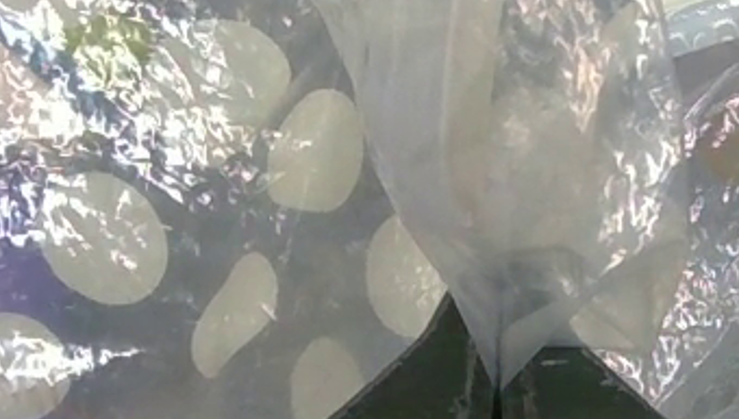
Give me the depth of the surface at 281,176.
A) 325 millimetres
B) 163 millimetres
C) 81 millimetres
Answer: A)
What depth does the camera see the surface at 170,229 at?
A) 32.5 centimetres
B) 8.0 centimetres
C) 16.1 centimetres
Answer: A)
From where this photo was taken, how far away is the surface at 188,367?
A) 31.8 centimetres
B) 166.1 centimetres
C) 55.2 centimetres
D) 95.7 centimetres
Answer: A)
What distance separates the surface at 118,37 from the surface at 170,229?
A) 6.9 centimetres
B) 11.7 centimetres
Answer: A)
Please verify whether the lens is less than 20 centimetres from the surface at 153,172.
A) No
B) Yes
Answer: A)
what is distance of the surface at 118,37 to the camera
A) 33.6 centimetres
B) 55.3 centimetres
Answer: A)
